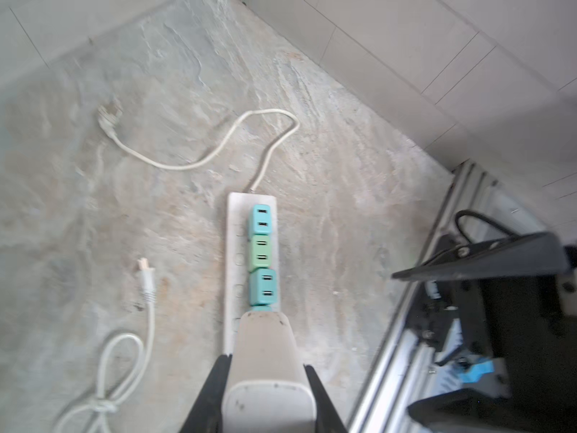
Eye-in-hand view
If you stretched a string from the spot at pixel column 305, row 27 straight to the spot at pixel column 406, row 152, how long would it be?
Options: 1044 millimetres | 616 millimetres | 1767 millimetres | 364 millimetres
364 millimetres
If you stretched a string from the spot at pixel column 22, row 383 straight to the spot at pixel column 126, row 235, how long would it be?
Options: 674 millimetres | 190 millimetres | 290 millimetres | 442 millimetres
190 millimetres
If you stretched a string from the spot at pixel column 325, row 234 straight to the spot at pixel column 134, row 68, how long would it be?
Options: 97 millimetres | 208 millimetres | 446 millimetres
446 millimetres
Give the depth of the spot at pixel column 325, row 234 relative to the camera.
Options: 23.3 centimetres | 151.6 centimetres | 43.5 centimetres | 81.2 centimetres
43.5 centimetres
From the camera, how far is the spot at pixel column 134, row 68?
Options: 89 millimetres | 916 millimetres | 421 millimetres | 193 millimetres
421 millimetres
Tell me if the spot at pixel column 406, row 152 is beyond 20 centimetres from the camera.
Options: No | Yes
Yes
